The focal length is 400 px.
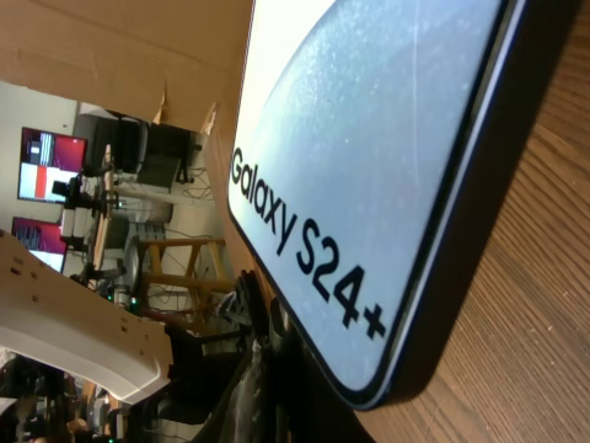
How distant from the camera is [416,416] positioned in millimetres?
310

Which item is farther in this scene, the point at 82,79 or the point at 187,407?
the point at 82,79

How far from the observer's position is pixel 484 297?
0.275 m

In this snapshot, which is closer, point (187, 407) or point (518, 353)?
point (518, 353)

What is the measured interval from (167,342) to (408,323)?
401 millimetres

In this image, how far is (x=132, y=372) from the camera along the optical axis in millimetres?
366

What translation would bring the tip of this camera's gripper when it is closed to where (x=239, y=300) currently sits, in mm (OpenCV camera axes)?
(-79, 78, 471)

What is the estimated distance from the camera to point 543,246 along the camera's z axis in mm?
246

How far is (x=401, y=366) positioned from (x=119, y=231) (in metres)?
3.844

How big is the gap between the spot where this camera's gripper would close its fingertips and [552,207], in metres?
0.223

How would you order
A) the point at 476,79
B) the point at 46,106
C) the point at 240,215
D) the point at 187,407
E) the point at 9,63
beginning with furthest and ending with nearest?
the point at 46,106 → the point at 9,63 → the point at 187,407 → the point at 240,215 → the point at 476,79

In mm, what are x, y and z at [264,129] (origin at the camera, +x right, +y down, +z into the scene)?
(-6, -19, 83)

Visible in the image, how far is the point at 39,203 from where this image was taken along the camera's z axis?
2.819m

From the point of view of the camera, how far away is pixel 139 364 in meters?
0.365

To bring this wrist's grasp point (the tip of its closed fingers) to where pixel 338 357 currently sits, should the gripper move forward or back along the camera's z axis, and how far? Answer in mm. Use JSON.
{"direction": "back", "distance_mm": 42}

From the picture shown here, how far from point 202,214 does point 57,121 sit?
1479 millimetres

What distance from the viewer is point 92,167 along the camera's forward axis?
2.649 meters

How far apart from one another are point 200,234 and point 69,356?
3.084 metres

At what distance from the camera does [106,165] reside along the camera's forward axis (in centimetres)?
257.0

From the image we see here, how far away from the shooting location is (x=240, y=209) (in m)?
0.095

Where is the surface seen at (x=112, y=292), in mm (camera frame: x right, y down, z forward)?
(-940, 364, 2054)

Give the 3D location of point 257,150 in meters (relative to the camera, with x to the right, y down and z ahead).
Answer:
(-0.008, -0.015, 0.087)

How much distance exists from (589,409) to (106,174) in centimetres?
265.5

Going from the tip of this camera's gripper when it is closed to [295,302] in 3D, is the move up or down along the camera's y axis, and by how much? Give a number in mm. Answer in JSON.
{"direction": "up", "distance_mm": 21}

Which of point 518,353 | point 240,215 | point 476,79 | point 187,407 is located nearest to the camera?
point 476,79

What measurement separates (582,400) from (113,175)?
8.746 ft
